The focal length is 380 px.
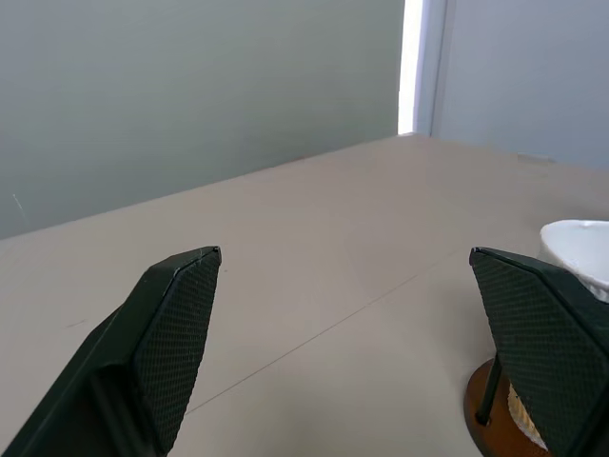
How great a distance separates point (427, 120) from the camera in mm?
978

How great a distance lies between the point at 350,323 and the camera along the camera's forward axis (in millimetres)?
341

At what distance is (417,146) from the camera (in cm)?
89.7

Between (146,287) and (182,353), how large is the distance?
0.049ft

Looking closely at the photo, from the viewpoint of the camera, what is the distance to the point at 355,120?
89.6cm

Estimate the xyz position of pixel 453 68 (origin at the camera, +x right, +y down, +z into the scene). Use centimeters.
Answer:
(36.0, -39.8, 90.2)

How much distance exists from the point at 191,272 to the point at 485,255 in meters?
0.072

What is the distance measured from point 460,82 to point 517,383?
968 mm

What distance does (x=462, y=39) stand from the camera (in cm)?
86.7

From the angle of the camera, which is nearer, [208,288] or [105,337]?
[105,337]

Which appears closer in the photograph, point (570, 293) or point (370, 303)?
point (570, 293)

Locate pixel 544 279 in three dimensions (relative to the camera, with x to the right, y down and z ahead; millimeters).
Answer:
(47, 9, 73)

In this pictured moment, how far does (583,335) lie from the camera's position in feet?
0.200

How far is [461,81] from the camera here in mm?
898

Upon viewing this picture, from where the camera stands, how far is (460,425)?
9.78 inches

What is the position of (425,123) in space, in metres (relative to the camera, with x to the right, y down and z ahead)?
(0.317, -0.285, 0.979)

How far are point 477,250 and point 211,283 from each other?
0.234 ft

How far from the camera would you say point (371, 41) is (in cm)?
85.2

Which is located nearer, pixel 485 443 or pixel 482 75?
pixel 485 443

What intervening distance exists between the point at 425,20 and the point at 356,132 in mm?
309

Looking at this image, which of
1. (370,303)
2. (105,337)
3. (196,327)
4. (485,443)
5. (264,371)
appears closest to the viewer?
(105,337)

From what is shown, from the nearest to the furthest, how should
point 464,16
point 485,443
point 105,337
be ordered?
1. point 105,337
2. point 485,443
3. point 464,16
